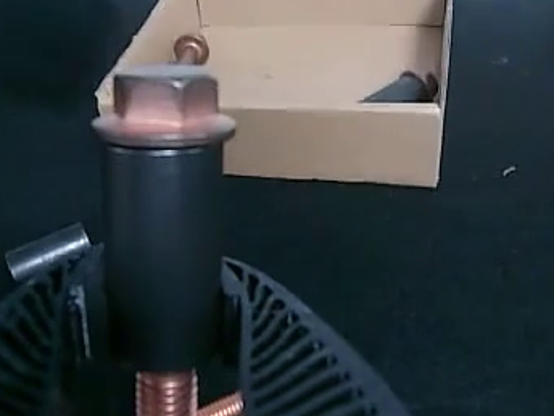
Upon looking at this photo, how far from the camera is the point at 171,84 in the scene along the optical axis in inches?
4.19

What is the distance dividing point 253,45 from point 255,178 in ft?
0.363

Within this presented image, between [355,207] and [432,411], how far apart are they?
107 mm

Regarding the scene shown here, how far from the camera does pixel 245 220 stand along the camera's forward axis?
1.129ft

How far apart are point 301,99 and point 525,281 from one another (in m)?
0.148

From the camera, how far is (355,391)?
0.320ft

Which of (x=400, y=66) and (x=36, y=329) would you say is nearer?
(x=36, y=329)

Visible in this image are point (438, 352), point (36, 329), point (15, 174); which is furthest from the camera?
point (15, 174)

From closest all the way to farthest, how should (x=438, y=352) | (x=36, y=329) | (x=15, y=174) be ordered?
1. (x=36, y=329)
2. (x=438, y=352)
3. (x=15, y=174)

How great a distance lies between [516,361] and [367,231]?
8.3 cm

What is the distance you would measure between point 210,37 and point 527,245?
0.756ft

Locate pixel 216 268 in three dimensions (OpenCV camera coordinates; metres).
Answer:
(-0.010, 0.010, 0.118)

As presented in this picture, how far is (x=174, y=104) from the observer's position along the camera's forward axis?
0.107m

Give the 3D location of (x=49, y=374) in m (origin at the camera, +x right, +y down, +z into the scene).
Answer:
(-0.030, 0.022, 0.095)

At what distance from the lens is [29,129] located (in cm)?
43.4

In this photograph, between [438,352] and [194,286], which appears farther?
[438,352]

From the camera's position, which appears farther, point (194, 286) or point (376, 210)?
point (376, 210)

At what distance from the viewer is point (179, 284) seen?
113mm

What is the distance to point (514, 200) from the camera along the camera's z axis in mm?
334

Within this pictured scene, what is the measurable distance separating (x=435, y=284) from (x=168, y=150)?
0.216 m

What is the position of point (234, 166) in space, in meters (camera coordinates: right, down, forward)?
(-0.020, -0.020, 0.352)

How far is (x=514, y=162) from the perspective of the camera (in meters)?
0.355

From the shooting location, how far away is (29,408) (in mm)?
89
